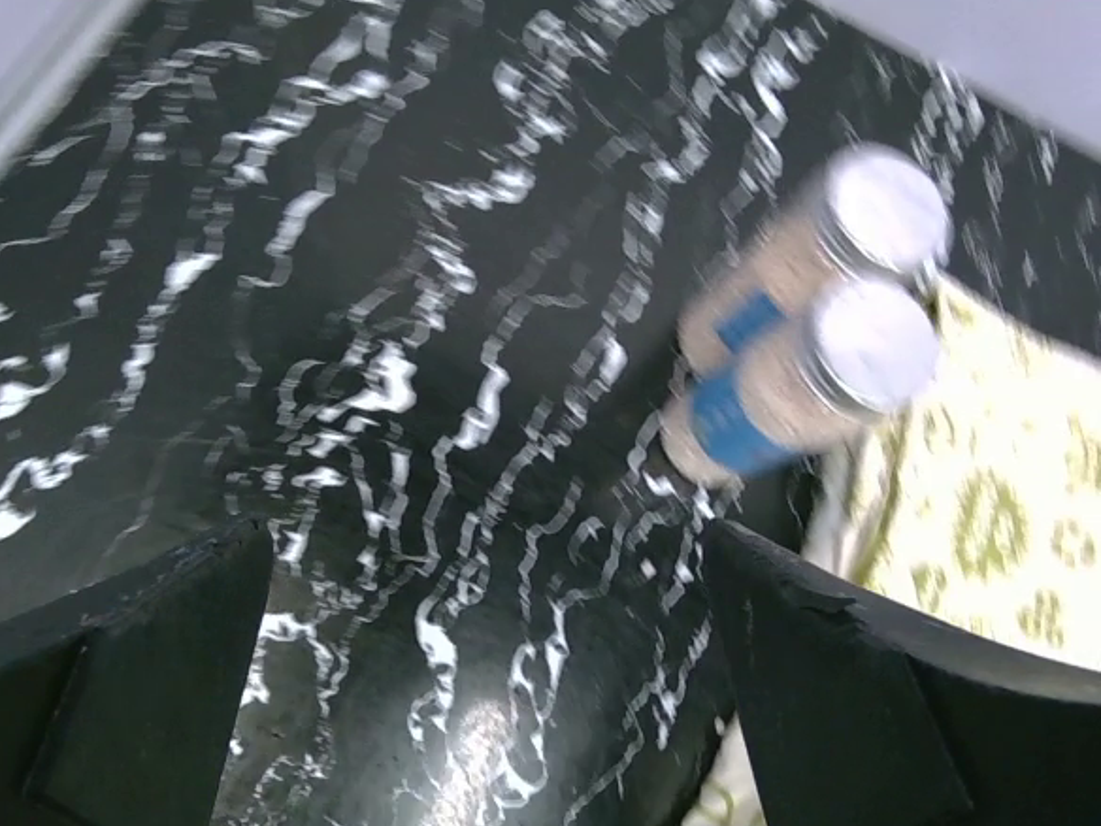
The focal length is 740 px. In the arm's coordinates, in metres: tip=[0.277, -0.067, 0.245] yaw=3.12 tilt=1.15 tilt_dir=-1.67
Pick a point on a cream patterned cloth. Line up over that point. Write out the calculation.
Cream patterned cloth: pixel (960, 513)
Where the gripper would land: (411, 608)
Offset right in the image ~ 0.307 m
Offset up in the image ~ 0.057 m
Image right, in the arm's axes = (cos(yaw), sin(yaw)) = (cos(3.12), sin(3.12)) = (-1.000, 0.022)
Image up, in the arm's axes = (-sin(yaw), cos(yaw)) = (-0.022, -1.000)
Move = offset right * image right + offset up * image up = 0.307 * (-1.000, 0.022) + 0.057 * (-0.022, -1.000) = (-0.308, -0.050) m
New position = tip + move = (0.277, -0.067) + (-0.308, -0.050) = (-0.031, -0.117) m
Length of the move = sqrt((-0.308)**2 + (-0.050)**2) = 0.312 m
Lined up before moving (within 0.02 m)? 0.312 >= 0.02, so no
